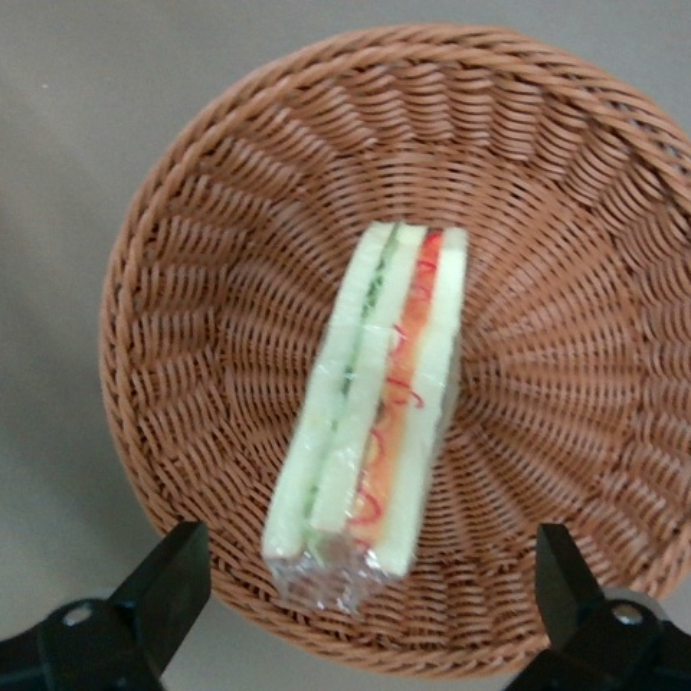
Moving sideways at a steady speed, the basket at x=618, y=360 would exit the picture quickest by heading which way, left or right?
Right.
Between saying the basket at x=618, y=360 is on the photo's right and saying it is on the photo's left, which is the mistake, the second or the first?
The second.
